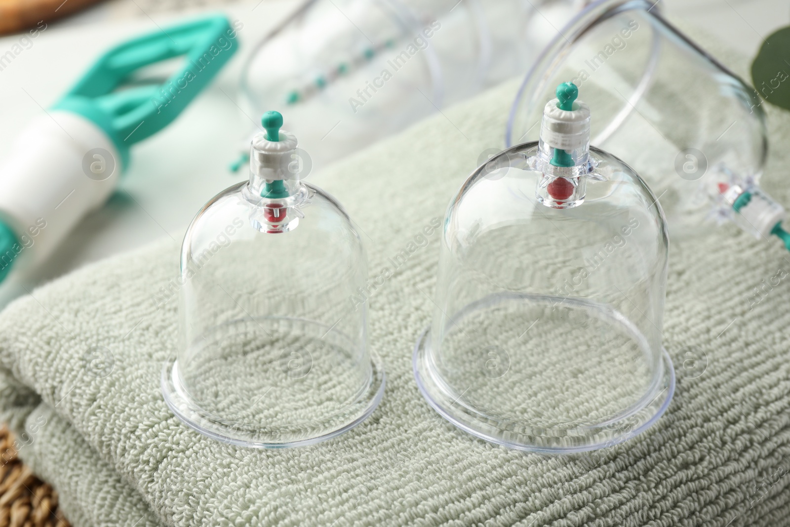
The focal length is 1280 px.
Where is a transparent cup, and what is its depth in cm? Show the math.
Position in the image: (273, 313)
Opposite edges: (273, 446), (280, 117)
Size in the image = sqrt((280 - 273)^2 + (446 - 117)^2) = 329 px
Real size: about 7.9 cm
Depth = focal length * real size / size in the image = 1280 * 7.9 / 329 = 30.7 cm
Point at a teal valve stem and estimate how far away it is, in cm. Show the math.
Position in the image: (273, 136)
Opposite edges: (272, 110), (275, 198)
Size in the image = sqrt((275 - 272)^2 + (198 - 110)^2) = 88 px
Real size: about 1.9 cm
Depth = focal length * real size / size in the image = 1280 * 1.9 / 88 = 27.6 cm
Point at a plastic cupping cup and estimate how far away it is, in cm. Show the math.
Position in the image: (550, 296)
Opposite edges: (537, 448), (566, 84)
Size in the image = sqrt((566 - 537)^2 + (448 - 84)^2) = 365 px
Real size: about 8.8 cm
Depth = focal length * real size / size in the image = 1280 * 8.8 / 365 = 30.9 cm
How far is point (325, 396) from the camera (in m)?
0.305
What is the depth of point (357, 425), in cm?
30.0
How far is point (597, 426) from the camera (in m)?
0.300
